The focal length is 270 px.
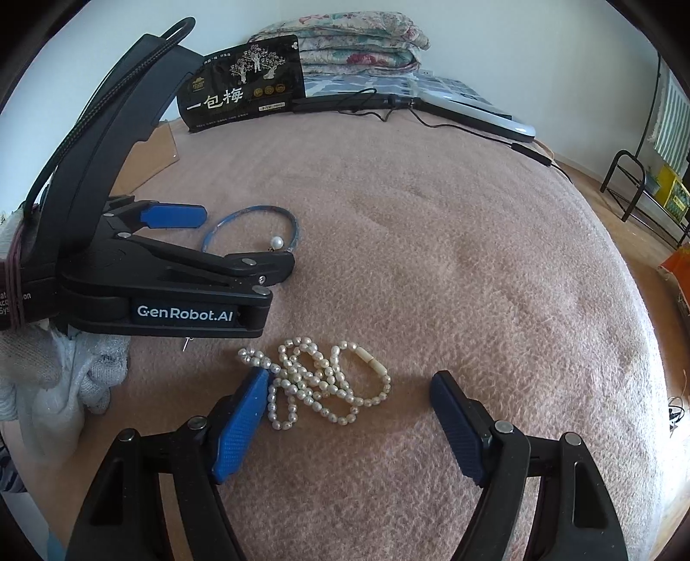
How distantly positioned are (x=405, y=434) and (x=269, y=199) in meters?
0.19

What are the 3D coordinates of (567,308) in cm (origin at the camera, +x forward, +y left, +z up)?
(13.6, -15.1, -0.6)

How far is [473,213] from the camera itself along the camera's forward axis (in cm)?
18.7

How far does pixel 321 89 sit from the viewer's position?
0.58 metres

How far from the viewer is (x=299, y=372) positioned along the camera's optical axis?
0.384 feet

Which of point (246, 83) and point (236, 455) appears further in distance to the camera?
point (246, 83)

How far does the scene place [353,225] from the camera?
0.578ft

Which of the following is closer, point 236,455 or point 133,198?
point 236,455

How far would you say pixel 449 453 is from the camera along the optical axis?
0.10 meters

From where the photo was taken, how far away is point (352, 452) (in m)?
0.10

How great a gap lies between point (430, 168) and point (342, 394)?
0.23 m

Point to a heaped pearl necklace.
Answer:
(319, 380)

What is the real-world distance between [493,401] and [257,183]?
0.24 meters

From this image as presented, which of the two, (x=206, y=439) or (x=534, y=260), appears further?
(x=534, y=260)

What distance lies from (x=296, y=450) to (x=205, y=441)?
0.155 ft

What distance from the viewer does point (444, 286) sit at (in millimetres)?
146

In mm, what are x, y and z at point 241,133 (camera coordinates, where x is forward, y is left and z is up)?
(318, 158, 248)

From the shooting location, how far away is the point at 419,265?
154 mm

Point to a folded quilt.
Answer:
(354,50)
